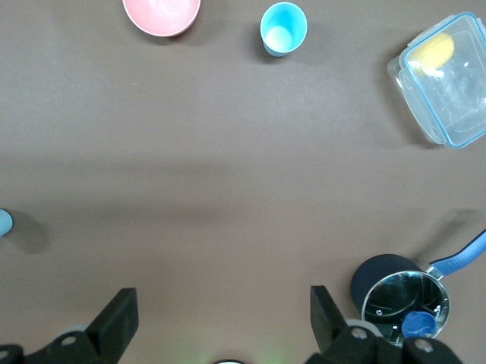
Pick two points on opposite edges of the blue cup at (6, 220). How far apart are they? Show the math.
Physical size ≈ 4.6 cm
Edge pixels: (6, 211), (6, 233)
Size in the image = 233 - 211 = 22 px
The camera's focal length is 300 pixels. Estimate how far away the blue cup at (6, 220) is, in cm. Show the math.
Distance = focal length × physical size / size in the image = 300 × 4.6 / 22 = 62.7 cm
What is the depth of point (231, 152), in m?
0.596
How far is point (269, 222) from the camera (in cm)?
62.4
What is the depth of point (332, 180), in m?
0.605
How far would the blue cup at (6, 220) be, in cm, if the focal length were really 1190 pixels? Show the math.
Distance = focal length × physical size / size in the image = 1190 × 4.6 / 22 = 248.8 cm
